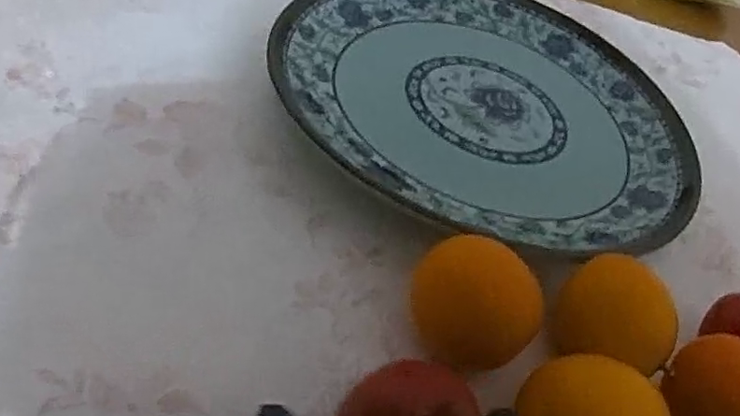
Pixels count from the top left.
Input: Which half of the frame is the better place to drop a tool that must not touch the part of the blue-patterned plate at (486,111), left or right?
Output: left
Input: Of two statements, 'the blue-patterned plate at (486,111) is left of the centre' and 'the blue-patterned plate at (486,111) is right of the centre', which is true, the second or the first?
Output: the second
